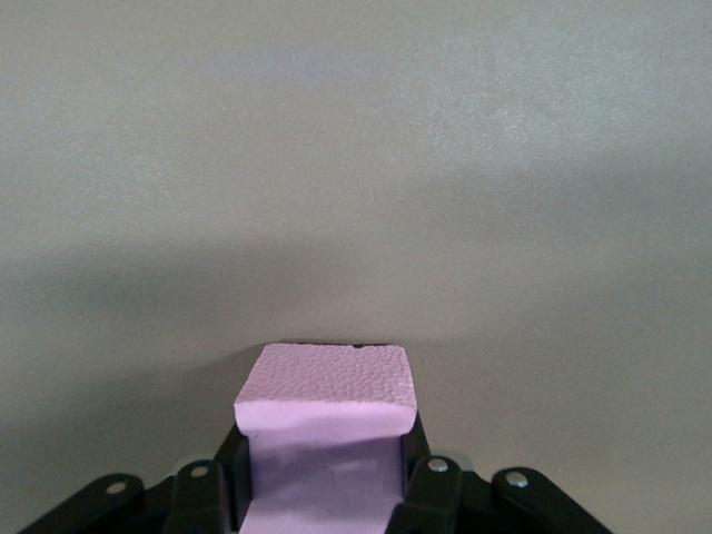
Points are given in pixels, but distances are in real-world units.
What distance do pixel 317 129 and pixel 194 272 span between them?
8.1 cm

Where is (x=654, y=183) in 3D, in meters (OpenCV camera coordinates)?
(0.130, -0.038, 0.187)

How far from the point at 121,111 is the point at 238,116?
47 millimetres

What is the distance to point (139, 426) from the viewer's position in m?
0.200

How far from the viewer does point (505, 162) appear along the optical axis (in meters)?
0.184

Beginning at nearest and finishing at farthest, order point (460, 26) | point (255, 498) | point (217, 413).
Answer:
1. point (255, 498)
2. point (460, 26)
3. point (217, 413)

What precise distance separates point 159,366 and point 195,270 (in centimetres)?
4.8

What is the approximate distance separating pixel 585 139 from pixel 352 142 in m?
0.100

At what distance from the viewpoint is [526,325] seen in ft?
0.650

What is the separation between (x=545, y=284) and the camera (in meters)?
0.195

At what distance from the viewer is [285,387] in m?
0.143

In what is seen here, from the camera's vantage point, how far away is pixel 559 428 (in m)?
0.208

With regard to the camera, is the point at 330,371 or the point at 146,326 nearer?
the point at 330,371

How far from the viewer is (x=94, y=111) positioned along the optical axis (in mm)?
175

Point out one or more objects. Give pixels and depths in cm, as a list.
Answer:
- pale pink foam cube [326, 392]: 14.1 cm

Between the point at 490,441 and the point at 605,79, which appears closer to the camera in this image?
the point at 605,79

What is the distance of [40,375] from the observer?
0.194m

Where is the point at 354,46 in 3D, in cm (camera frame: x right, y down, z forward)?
(-0.2, -9.0, 17.3)
